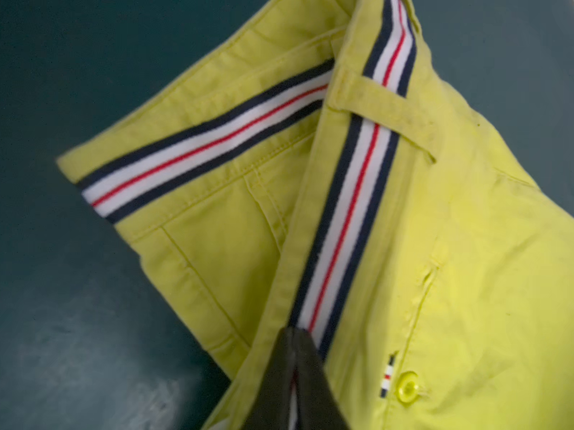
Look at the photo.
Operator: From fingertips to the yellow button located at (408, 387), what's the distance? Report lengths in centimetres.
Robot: around 7.9 centimetres
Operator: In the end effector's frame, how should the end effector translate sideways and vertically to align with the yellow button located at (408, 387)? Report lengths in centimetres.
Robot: right by 6.0 centimetres, then down by 5.1 centimetres
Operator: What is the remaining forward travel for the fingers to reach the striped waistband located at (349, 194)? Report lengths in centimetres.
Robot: around 3.4 centimetres
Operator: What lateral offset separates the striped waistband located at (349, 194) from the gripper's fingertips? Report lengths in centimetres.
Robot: right by 2.3 centimetres
